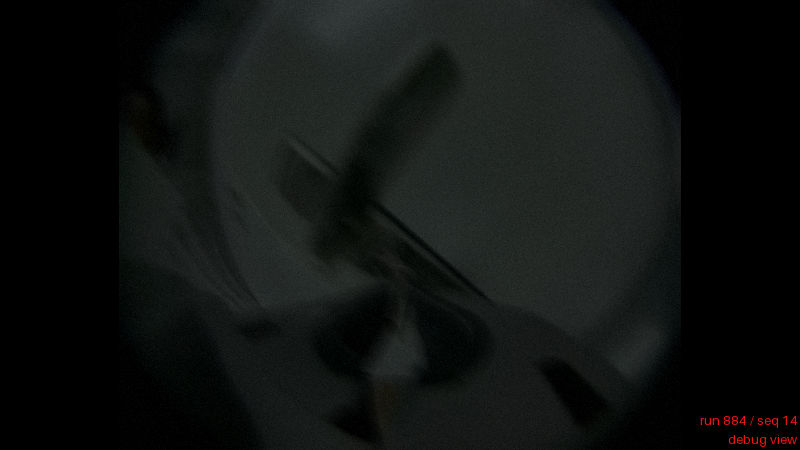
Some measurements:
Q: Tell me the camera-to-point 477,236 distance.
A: Roughly 5.2 inches.
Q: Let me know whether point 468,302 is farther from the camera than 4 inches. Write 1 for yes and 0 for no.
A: 0
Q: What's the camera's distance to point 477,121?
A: Maybe 3.8 inches.
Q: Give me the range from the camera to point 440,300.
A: Somewhere near 3.0 inches.
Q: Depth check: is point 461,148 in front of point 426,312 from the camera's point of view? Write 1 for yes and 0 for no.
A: 0
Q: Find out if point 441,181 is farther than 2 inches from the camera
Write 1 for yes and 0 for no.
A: 1
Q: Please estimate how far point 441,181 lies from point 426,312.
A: ~4.4 inches
